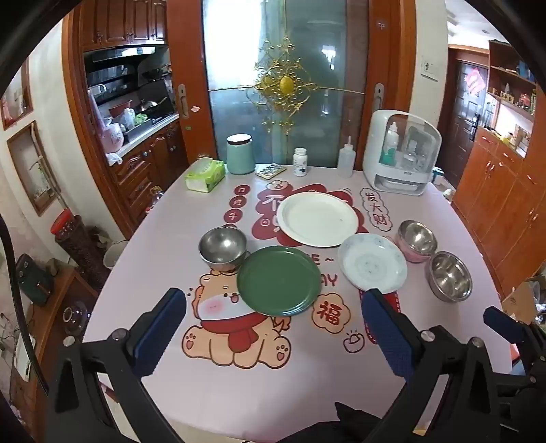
The actual distance between the pink bowl seen at (415, 256) and the table seen at (239, 392) is close to 18.6 inches.
The picture puts the pale speckled plate seen at (373, 262) at a depth of 18.0 inches.
Between the large white plate seen at (317, 219) and the green plate seen at (279, 280), the one that comes first in depth is the green plate.
Seen from the camera, of the table seen at (239, 392) and the pink bowl seen at (415, 256) the further one is the pink bowl.
By my estimate, the spot at pixel (186, 232) is 21.9 inches from the camera.
